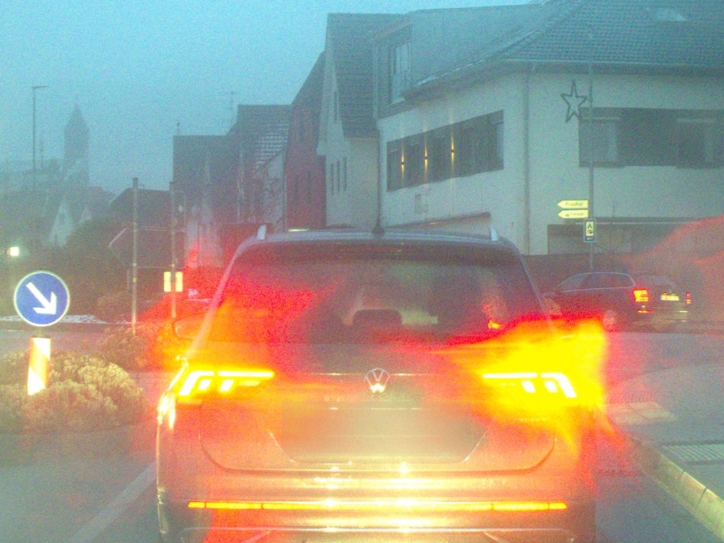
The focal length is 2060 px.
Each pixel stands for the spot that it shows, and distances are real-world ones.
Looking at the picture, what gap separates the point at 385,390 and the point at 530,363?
0.56 m

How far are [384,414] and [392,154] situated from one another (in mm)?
71006

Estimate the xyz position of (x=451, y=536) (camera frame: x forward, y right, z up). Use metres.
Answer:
(7.66, 0.33, -0.98)

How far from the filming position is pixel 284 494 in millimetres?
7675

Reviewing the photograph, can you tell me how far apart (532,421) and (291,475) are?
921 millimetres

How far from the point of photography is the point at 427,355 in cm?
778

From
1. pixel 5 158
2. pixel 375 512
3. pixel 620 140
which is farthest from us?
pixel 620 140

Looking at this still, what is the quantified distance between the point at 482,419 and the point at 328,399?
582 mm

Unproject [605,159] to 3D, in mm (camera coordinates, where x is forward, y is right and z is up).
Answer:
(60107, 7126, 3252)

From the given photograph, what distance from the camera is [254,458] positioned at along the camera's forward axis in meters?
7.72

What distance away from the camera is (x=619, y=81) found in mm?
60064

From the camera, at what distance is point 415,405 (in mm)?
7739

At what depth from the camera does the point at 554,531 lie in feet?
25.2

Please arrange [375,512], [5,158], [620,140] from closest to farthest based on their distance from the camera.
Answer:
[375,512] → [5,158] → [620,140]

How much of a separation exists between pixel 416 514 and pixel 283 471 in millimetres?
530

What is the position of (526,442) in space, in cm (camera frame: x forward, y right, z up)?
(772, 62, -64)

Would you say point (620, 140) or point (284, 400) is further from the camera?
point (620, 140)

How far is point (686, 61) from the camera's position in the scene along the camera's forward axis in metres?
60.0

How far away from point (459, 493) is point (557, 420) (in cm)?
46

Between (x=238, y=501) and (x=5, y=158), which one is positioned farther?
(x=5, y=158)

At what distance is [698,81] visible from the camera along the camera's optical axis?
6062 centimetres

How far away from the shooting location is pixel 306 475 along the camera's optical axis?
25.3 feet

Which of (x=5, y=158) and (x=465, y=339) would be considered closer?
(x=465, y=339)
